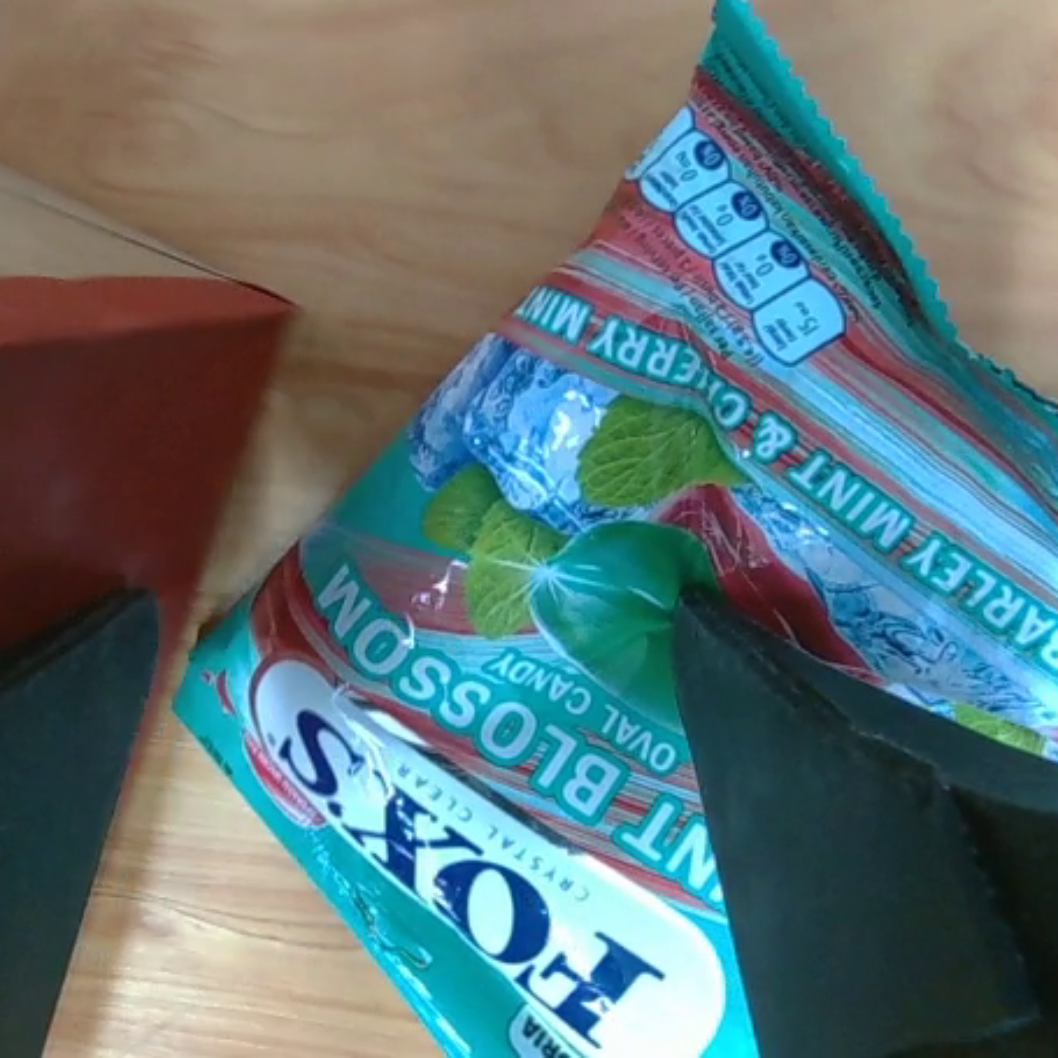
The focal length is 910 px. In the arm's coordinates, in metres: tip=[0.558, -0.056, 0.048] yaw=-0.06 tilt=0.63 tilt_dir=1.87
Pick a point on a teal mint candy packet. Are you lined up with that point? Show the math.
Teal mint candy packet: pixel (731, 401)
Going straight down, the gripper lands at: (410, 612)
Error right in the picture ~ 0.048 m
Error up in the picture ~ 0.037 m
Picture right, in the arm's axes = (cos(yaw), sin(yaw)) = (cos(-0.06), sin(-0.06)) = (0.998, -0.060)
Picture up, in the arm's axes = (-sin(yaw), cos(yaw)) = (0.060, 0.998)
Move = error right * picture right + error up * picture up = 0.048 * (0.998, -0.060) + 0.037 * (0.060, 0.998) = (0.050, 0.034) m
Goal = tip + move = (0.558, -0.056) + (0.050, 0.034) = (0.608, -0.022) m
Distance to move = sqrt(0.050**2 + 0.034**2) = 0.060 m
Lined up (within 0.02 m)? 0.060 >= 0.02, so no
